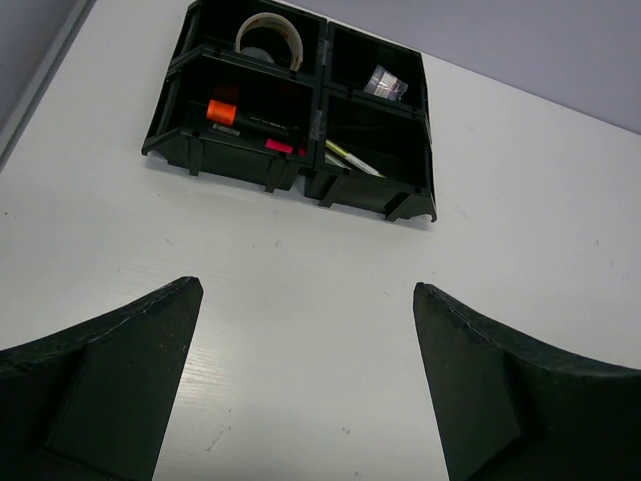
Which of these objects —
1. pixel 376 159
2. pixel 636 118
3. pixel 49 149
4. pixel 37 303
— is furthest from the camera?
pixel 636 118

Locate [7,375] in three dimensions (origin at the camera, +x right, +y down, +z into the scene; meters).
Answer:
(-0.048, 0.020, 0.060)

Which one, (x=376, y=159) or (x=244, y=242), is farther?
(x=376, y=159)

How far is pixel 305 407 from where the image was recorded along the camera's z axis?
39.6 centimetres

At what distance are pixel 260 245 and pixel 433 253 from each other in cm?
22.9

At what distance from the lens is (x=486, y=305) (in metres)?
0.514

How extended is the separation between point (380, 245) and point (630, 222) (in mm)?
501

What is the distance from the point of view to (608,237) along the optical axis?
644 millimetres

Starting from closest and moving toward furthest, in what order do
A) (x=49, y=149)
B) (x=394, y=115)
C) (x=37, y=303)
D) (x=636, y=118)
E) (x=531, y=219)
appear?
1. (x=37, y=303)
2. (x=49, y=149)
3. (x=394, y=115)
4. (x=531, y=219)
5. (x=636, y=118)

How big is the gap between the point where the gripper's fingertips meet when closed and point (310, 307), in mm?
294

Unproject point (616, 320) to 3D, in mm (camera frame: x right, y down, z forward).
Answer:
(440, 113, 578)

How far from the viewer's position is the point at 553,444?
6.2 centimetres

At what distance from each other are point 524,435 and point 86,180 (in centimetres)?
46.1

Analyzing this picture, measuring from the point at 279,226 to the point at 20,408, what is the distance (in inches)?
15.98

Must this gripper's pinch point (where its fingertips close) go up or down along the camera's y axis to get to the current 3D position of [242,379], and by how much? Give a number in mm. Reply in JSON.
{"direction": "down", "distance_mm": 117}

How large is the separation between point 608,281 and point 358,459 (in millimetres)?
487

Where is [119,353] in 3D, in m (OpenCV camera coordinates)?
(-0.047, 0.026, 0.092)

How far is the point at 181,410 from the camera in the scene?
36.2 centimetres

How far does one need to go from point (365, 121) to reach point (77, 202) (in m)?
0.344

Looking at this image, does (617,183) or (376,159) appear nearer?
(376,159)

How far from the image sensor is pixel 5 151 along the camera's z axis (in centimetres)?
40.4

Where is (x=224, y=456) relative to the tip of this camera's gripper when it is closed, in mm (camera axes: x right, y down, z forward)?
(-82, 178, 209)

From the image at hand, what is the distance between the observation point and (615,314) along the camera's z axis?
22.89 inches

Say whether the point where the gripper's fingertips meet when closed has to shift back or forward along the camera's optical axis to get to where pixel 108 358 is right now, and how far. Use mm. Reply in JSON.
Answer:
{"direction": "back", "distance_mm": 62}

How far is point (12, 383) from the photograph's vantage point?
6.1cm

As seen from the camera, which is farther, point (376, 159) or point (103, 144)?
point (376, 159)

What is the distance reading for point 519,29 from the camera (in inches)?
25.06
